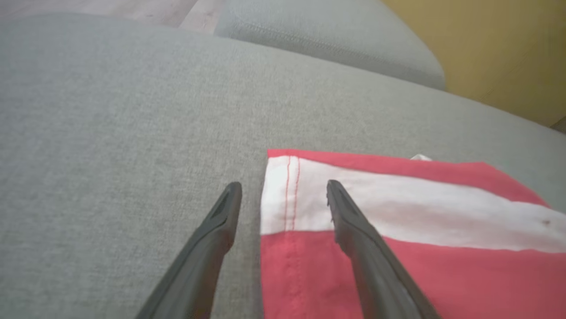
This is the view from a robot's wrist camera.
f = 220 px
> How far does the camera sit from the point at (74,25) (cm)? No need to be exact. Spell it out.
twenty centimetres
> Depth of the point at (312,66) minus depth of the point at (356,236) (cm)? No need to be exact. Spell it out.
eighteen centimetres
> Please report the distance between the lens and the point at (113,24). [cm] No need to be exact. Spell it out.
twenty-two centimetres
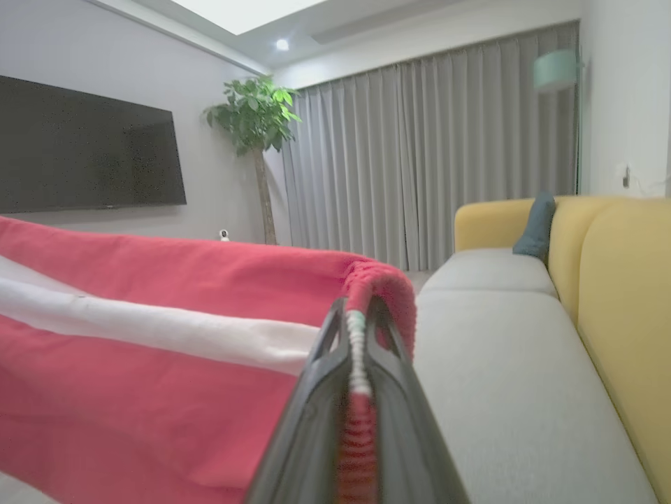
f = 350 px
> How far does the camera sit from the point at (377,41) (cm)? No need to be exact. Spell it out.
three hundred forty-six centimetres
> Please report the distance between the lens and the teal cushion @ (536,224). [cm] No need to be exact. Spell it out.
one hundred ninety-five centimetres
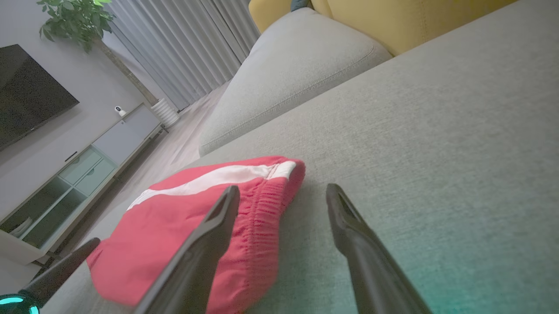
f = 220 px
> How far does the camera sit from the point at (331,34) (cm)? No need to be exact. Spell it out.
sixty-two centimetres
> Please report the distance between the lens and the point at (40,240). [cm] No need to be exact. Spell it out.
one hundred fifty-one centimetres
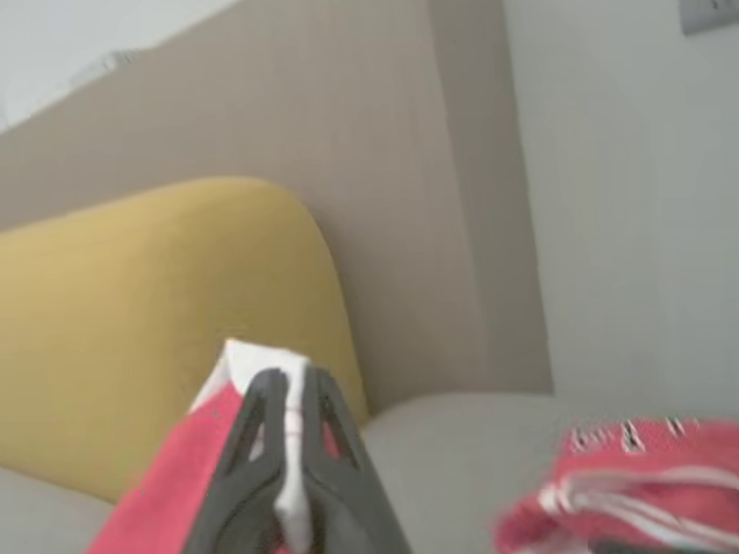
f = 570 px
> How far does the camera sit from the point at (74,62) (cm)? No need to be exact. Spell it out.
one hundred thirty-six centimetres
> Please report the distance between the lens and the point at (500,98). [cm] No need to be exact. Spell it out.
eighty-two centimetres
